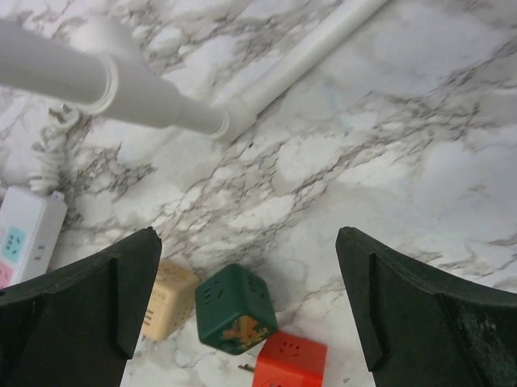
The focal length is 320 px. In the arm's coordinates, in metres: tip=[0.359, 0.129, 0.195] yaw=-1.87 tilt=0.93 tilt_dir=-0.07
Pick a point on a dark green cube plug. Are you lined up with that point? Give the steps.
Dark green cube plug: at (234, 305)
Where the gripper would land if lowered vertically: (305, 218)
Offset right in the image ≈ -0.050 m
Offset up in the image ≈ -0.071 m
Image right, in the arm's axes = (cos(yaw), sin(yaw)) = (cos(-1.87), sin(-1.87)) = (-0.295, -0.956)
Image up, in the arm's axes = (-sin(yaw), cos(yaw)) = (0.956, -0.295)
Move = offset right × image right + offset up × image up = -0.050 × (-0.295, -0.956) + (-0.071) × (0.956, -0.295) = (-0.053, 0.069) m
Target = tip + move = (0.359, 0.129) + (-0.053, 0.069) = (0.306, 0.198) m
Distance to move = √((-0.053)² + 0.069²) = 0.087 m
Lined up (within 0.02 m)? 0.087 ≥ 0.02, so no
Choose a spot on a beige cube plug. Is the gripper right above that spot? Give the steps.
Beige cube plug: at (171, 302)
Where the gripper would land if lowered vertically: (305, 218)
Offset right in the image ≈ -0.119 m
Offset up in the image ≈ -0.078 m
Image right, in the arm's axes = (cos(yaw), sin(yaw)) = (cos(-1.87), sin(-1.87)) = (-0.295, -0.956)
Image up, in the arm's axes = (-sin(yaw), cos(yaw)) = (0.956, -0.295)
Move = offset right × image right + offset up × image up = -0.119 × (-0.295, -0.956) + (-0.078) × (0.956, -0.295) = (-0.039, 0.137) m
Target = tip + move = (0.359, 0.129) + (-0.039, 0.137) = (0.320, 0.266) m
Distance to move = √((-0.039)² + 0.137²) = 0.142 m
Lined up (within 0.02 m)? 0.142 ≥ 0.02, so no
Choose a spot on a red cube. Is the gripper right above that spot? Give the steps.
Red cube: at (292, 360)
Where the gripper would land if lowered vertically: (305, 218)
Offset right in the image ≈ -0.008 m
Offset up in the image ≈ -0.125 m
Image right, in the arm's axes = (cos(yaw), sin(yaw)) = (cos(-1.87), sin(-1.87)) = (-0.295, -0.956)
Image up, in the arm's axes = (-sin(yaw), cos(yaw)) = (0.956, -0.295)
Move = offset right × image right + offset up × image up = -0.008 × (-0.295, -0.956) + (-0.125) × (0.956, -0.295) = (-0.117, 0.045) m
Target = tip + move = (0.359, 0.129) + (-0.117, 0.045) = (0.242, 0.174) m
Distance to move = √((-0.117)² + 0.045²) = 0.125 m
Lined up (within 0.02 m)? 0.125 ≥ 0.02, so no
